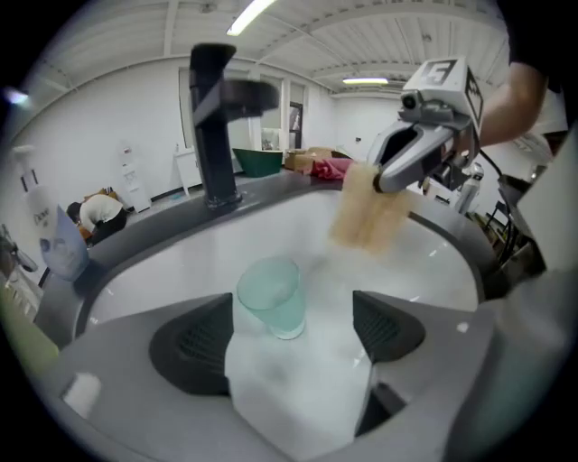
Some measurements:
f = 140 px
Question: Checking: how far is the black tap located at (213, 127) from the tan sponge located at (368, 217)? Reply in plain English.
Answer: Somewhere around 0.21 m.

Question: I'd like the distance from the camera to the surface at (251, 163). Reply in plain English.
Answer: 2.65 m, roughly.

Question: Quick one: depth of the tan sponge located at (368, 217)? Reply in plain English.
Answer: Estimated at 0.13 m.

